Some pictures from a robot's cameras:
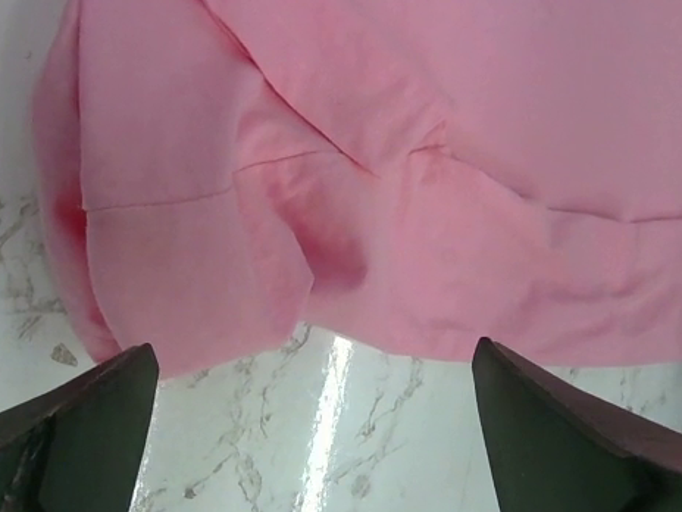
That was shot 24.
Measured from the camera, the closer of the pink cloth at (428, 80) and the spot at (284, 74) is the spot at (284, 74).
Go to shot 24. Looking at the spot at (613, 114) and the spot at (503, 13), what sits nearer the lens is the spot at (503, 13).
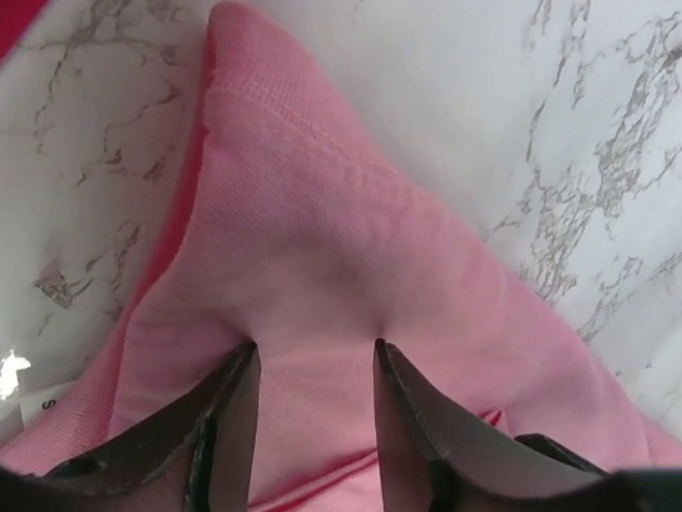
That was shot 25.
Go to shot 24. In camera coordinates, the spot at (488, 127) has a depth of 336 millimeters.
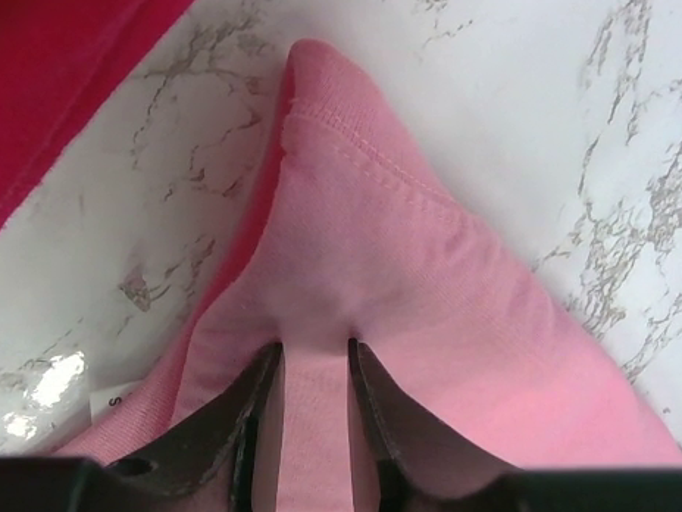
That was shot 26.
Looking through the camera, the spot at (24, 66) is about 63 millimeters away.
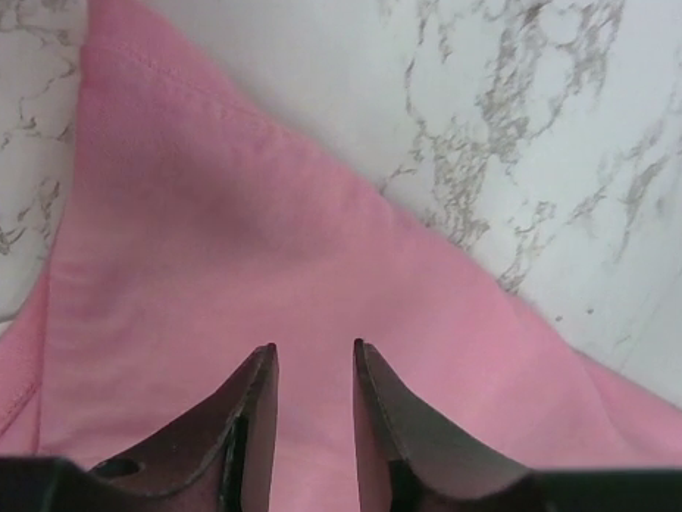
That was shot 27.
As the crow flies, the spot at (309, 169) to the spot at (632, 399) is 252 millimeters.
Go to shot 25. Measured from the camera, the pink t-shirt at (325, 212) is 115 millimeters away.
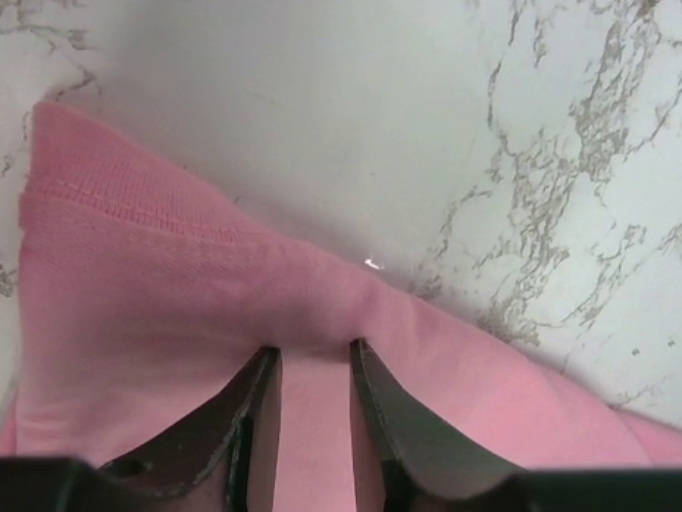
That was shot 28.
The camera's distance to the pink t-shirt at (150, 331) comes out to 134 millimeters.
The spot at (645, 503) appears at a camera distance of 33 millimeters.
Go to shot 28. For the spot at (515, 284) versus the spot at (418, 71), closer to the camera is the spot at (418, 71).
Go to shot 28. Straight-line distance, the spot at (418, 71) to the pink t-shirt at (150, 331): 94 millimeters.
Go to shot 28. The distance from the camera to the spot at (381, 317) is 160 millimeters.
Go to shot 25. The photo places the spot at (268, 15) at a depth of 120 millimeters.
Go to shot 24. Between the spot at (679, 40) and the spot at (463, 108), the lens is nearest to the spot at (463, 108).
